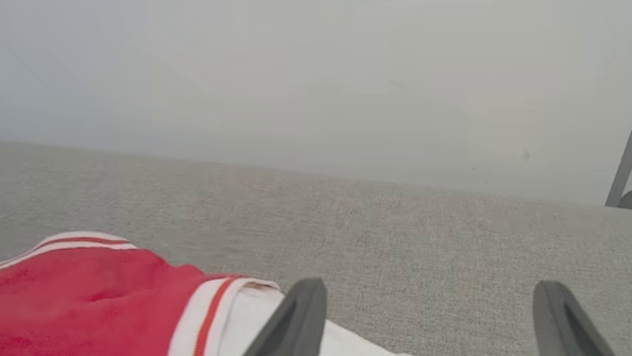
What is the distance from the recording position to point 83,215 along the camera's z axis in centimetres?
34.6

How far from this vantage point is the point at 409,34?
1.610ft

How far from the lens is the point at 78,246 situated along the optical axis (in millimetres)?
279

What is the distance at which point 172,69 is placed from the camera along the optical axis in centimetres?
56.4

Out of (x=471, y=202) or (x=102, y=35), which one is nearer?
(x=471, y=202)

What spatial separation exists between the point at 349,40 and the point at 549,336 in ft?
1.477

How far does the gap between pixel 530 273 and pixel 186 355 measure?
0.642 ft

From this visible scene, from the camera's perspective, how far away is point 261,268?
297 millimetres

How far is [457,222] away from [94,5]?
0.408 metres

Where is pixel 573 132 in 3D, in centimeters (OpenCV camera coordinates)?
(25.8, -4.7, 49.8)

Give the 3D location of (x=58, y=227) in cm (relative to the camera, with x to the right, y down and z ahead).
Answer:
(-14.5, 3.0, 33.6)

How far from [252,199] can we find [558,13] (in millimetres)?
315

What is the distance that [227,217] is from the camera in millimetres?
344

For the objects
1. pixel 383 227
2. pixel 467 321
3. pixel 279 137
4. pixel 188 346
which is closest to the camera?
pixel 188 346

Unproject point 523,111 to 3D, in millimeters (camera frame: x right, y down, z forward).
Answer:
(205, -67, 500)

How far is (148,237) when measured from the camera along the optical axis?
32.5 centimetres

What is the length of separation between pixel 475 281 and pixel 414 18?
28.4cm

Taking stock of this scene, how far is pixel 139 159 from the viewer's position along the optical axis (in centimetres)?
42.3

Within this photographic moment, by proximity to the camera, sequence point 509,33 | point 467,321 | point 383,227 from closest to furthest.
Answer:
point 467,321
point 383,227
point 509,33

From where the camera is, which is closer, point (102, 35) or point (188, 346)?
point (188, 346)

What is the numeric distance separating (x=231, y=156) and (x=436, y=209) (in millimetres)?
304

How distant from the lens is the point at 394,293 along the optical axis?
278mm

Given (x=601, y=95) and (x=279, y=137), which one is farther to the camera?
(x=279, y=137)
